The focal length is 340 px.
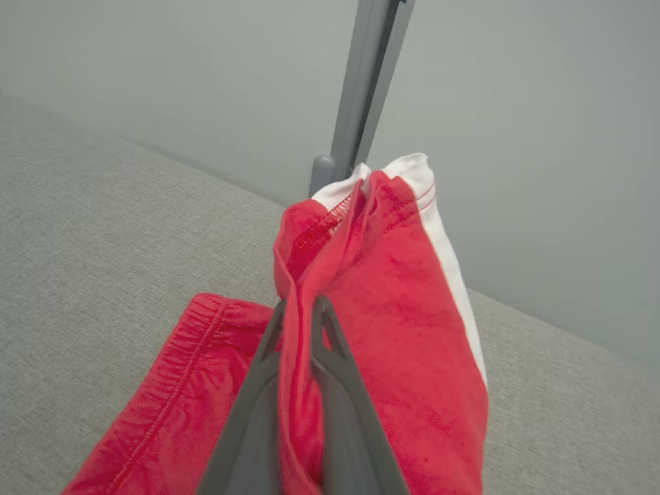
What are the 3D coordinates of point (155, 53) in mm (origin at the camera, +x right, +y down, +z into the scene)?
(-319, -355, 614)

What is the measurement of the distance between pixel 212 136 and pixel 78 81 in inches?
14.40

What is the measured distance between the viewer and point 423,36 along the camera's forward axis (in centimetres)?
45.8

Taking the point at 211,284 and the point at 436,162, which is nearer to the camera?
the point at 211,284

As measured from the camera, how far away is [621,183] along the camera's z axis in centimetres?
46.6

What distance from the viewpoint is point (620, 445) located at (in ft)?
0.705

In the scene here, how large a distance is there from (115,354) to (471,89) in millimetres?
498

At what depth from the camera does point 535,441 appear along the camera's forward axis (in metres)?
0.203

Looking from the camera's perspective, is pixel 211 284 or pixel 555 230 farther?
pixel 555 230

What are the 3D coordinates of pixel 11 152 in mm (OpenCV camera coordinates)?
(-304, -92, 296)

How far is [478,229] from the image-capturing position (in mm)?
588

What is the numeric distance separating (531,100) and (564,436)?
0.398m

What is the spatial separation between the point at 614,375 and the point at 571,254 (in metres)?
0.338

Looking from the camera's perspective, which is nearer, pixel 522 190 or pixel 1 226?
pixel 1 226

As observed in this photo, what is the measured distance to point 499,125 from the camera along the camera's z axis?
484mm

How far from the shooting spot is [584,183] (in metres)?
0.485

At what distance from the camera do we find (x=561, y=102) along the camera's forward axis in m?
0.442

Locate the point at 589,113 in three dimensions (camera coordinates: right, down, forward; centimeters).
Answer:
(30.6, -15.9, 43.7)

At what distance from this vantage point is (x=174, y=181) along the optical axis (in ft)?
1.043

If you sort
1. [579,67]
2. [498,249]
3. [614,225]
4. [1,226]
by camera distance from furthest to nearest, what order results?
[498,249] > [614,225] > [579,67] > [1,226]

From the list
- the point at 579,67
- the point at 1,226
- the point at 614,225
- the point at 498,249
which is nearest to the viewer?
the point at 1,226

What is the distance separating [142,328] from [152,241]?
8.0 cm

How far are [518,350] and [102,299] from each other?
11.47 inches
